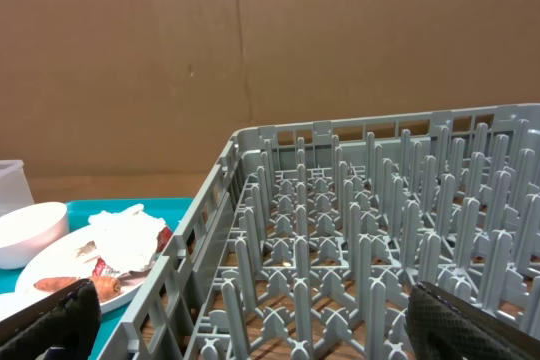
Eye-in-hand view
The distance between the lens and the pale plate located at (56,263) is 0.431 meters.
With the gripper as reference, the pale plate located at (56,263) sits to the left.
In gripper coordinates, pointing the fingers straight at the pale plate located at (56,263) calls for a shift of 0.264 meters to the left and 0.212 meters down.
